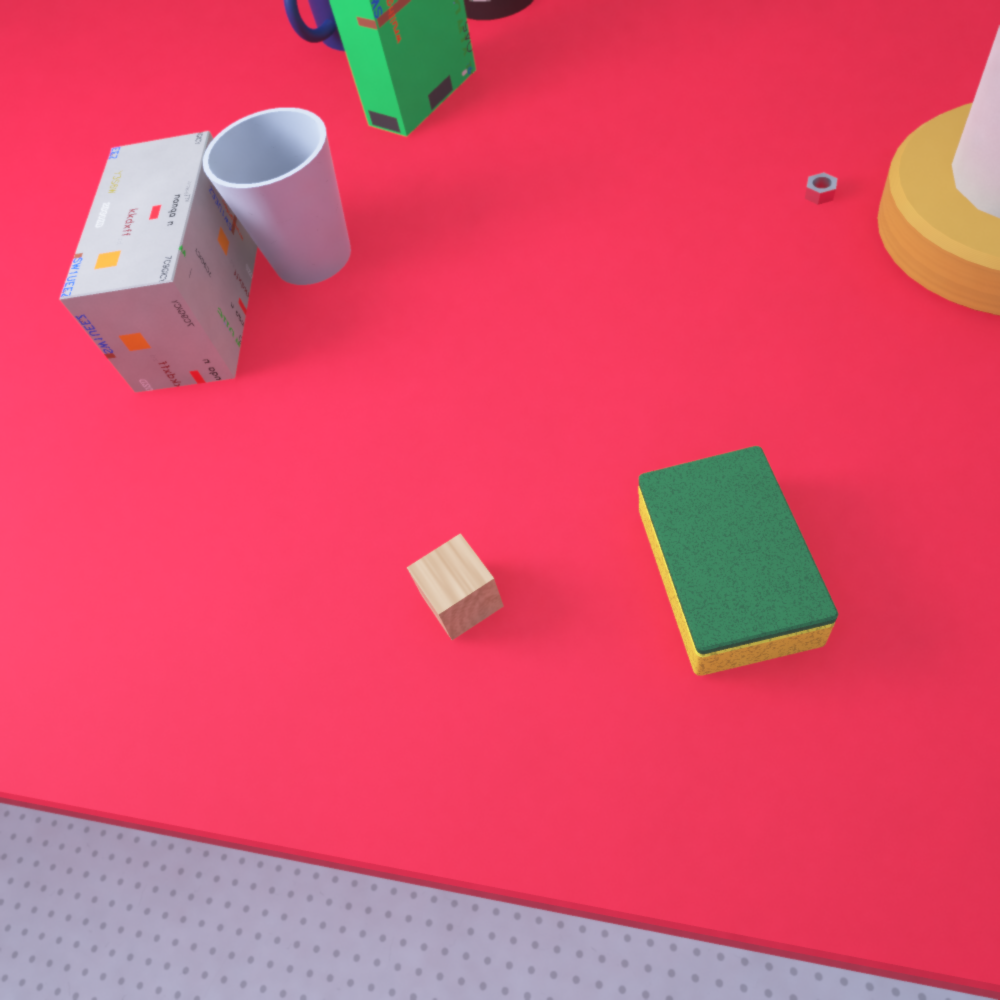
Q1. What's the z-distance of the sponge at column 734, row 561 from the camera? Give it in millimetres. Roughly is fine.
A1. The z-distance from the camera to the sponge at column 734, row 561 is 339 mm.

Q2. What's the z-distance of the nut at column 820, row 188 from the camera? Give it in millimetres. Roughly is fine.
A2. The z-distance from the camera to the nut at column 820, row 188 is 492 mm.

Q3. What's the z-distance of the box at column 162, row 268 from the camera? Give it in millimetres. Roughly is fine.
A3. The z-distance from the camera to the box at column 162, row 268 is 426 mm.

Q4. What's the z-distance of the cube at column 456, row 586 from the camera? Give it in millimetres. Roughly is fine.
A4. The z-distance from the camera to the cube at column 456, row 586 is 355 mm.

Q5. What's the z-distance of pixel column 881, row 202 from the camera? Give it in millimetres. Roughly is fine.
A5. The z-distance from the camera to pixel column 881, row 202 is 462 mm.

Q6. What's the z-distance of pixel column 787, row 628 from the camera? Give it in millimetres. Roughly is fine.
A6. The z-distance from the camera to pixel column 787, row 628 is 321 mm.

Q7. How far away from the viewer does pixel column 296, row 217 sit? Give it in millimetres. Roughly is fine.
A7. The depth of pixel column 296, row 217 is 470 mm.

